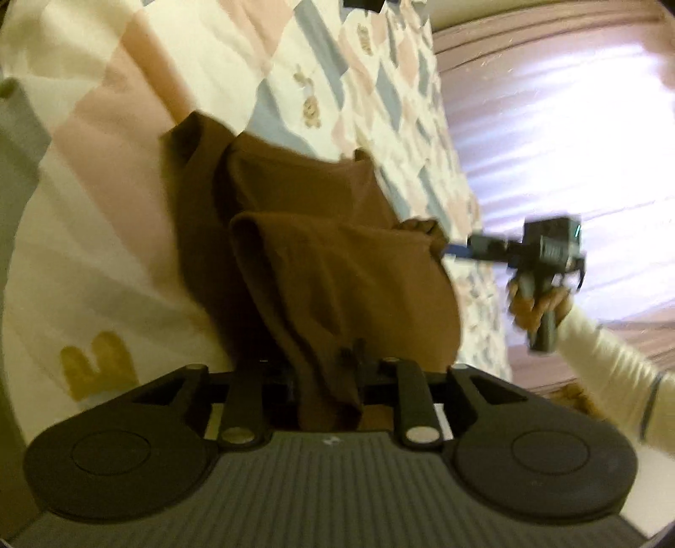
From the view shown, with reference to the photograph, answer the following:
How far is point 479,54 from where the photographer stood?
1.469 meters

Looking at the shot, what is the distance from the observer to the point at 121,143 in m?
0.111

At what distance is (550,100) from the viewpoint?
52.75 inches

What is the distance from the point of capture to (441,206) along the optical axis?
67.5cm

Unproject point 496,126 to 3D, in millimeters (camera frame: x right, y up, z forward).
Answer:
(994, 869, 1574)

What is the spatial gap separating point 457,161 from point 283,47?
40.49 inches

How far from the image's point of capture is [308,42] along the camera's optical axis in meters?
0.286

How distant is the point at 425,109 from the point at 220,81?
82.1cm

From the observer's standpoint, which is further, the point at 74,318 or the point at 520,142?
the point at 520,142

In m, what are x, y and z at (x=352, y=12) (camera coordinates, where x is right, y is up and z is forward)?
(0.034, 0.471, 0.429)

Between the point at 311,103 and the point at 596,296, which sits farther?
the point at 596,296

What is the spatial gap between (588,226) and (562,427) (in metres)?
2.013

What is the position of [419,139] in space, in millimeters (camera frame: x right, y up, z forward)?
(203, 307, 677)

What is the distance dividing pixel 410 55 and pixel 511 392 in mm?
954

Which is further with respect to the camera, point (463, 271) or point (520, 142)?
point (520, 142)

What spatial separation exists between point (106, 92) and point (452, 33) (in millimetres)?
2181

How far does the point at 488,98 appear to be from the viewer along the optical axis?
1546mm

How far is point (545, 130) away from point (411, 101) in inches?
53.64

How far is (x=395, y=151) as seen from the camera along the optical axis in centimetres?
51.6

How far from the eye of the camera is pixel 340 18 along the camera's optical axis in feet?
1.275

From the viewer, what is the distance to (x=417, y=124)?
0.687m

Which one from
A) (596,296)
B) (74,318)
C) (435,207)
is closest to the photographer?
(74,318)

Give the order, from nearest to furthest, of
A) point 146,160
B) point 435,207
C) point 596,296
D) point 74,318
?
point 74,318 < point 146,160 < point 435,207 < point 596,296
